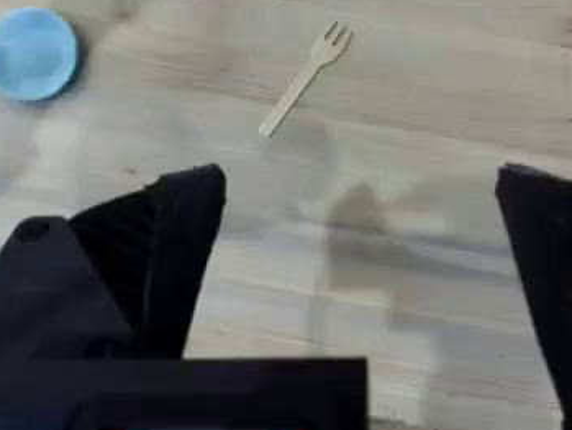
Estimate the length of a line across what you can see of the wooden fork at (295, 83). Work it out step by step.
True size ≈ 11.0 cm
Edge pixels: (259, 127), (345, 26)
Apparent size = √((345 - 259)² + (127 - 26)²) = 133 px
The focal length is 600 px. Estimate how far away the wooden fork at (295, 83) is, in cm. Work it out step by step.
Distance from the camera = focal length · true size / apparent size = 600 · 11.0 / 133 = 49.6 cm
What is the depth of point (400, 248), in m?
0.48
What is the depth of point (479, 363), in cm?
47.2
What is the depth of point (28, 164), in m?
0.50
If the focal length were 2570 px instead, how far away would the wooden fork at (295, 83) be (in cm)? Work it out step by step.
Distance from the camera = focal length · true size / apparent size = 2570 · 11.0 / 133 = 212.6 cm
